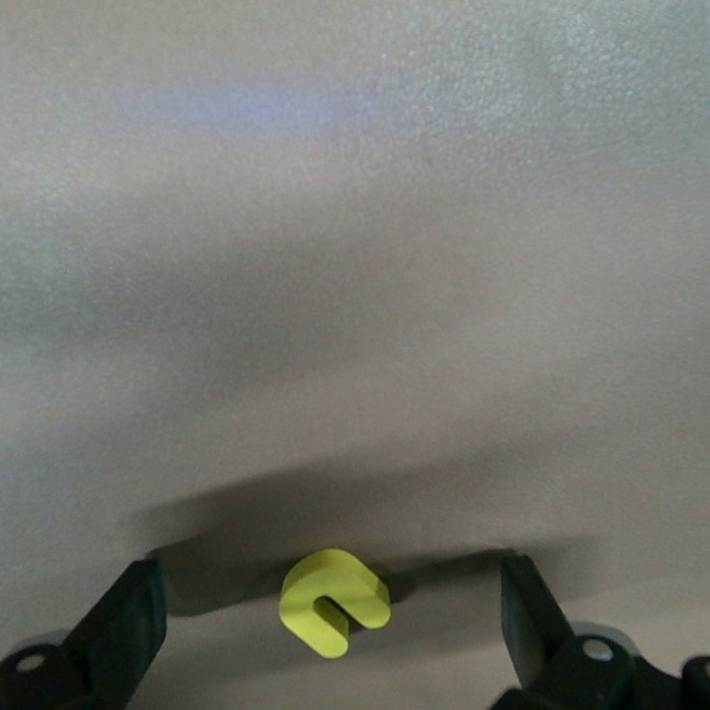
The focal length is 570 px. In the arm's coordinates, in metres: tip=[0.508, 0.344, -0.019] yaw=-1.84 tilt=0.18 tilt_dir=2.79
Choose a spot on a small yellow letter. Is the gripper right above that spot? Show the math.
Small yellow letter: pixel (333, 602)
Going straight down, the gripper lands at: (333, 565)
Gap right in the picture ≈ 0.000 m
Gap up in the picture ≈ -0.001 m
Picture right, in the arm's axes = (cos(yaw), sin(yaw)) = (cos(-1.84), sin(-1.84)) = (-0.266, -0.964)
Picture up, in the arm's axes = (-sin(yaw), cos(yaw)) = (0.964, -0.266)
Move = gap right × picture right + gap up × picture up = 0.000 × (-0.266, -0.964) + (-0.001) × (0.964, -0.266) = (-0.001, 0.000) m
Target = tip + move = (0.508, 0.344) + (-0.001, 0.000) = (0.507, 0.344) m
Length of the move = √((-0.001)² + 0.000²) = 0.001 m
Lined up (within 0.02 m)? 0.001 < 0.02, so yes
